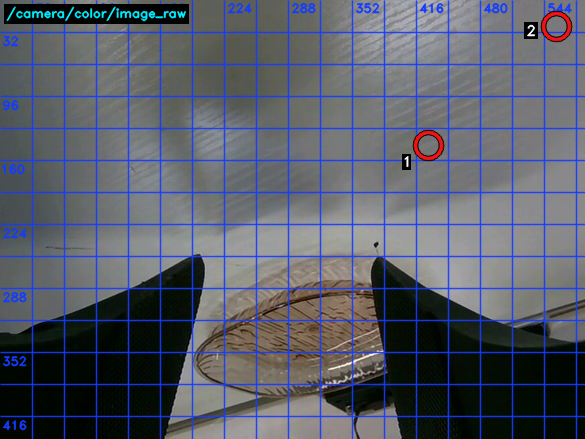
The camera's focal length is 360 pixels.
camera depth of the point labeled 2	11.0 cm
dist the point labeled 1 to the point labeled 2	5.2 cm
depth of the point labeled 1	13.7 cm
